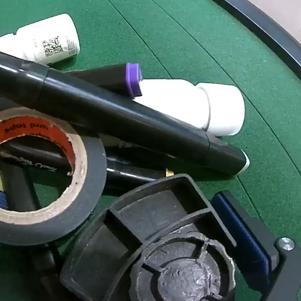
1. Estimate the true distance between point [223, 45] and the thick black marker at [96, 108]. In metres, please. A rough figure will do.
0.17
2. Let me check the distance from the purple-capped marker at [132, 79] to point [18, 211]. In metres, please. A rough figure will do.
0.07
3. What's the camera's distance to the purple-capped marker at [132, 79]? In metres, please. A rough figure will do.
0.09
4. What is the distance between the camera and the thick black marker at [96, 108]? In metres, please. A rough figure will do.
0.08
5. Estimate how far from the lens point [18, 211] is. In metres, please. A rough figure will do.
0.09
